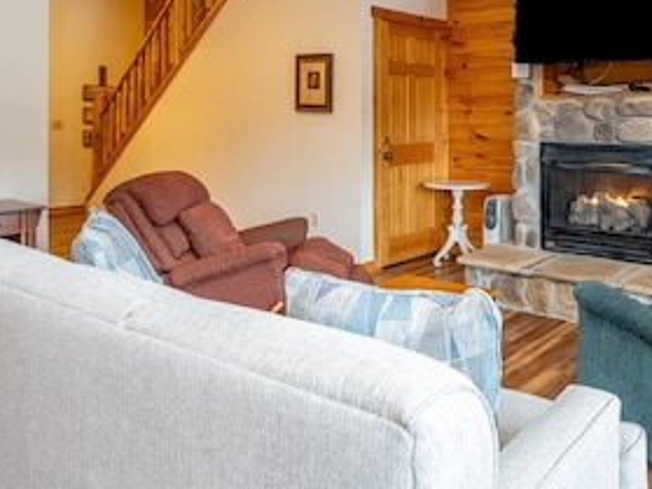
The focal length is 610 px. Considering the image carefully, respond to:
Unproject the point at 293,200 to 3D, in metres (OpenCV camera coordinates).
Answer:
(-0.23, -0.42, 5.63)

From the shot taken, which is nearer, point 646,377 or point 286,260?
point 646,377

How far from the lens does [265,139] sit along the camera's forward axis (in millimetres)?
5812

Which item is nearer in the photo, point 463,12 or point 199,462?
point 199,462

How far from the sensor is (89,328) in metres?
1.35

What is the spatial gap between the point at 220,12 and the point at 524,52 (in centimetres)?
318

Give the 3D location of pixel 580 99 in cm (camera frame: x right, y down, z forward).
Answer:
(180, -102, 398)

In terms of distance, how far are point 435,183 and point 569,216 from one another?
145 centimetres

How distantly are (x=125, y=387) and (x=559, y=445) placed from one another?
2.59 ft

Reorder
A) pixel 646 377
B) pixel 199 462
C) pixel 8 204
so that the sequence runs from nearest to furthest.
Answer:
pixel 199 462
pixel 646 377
pixel 8 204

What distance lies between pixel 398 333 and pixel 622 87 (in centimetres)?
344

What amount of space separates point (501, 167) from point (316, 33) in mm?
2027

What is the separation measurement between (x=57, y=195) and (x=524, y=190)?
6523mm

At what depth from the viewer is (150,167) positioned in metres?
7.07

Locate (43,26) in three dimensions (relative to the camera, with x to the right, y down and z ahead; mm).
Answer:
(-1700, -1399, 4257)

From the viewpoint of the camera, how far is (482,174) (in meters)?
5.59

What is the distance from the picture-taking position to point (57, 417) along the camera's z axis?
1.46 metres

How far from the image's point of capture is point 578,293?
222 centimetres

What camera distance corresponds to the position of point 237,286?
2.96m

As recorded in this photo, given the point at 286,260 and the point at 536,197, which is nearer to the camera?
the point at 286,260

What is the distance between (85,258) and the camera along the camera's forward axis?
2.17 m

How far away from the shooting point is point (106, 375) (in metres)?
1.30

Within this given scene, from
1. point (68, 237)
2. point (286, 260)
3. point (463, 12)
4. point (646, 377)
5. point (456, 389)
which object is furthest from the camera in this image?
point (68, 237)
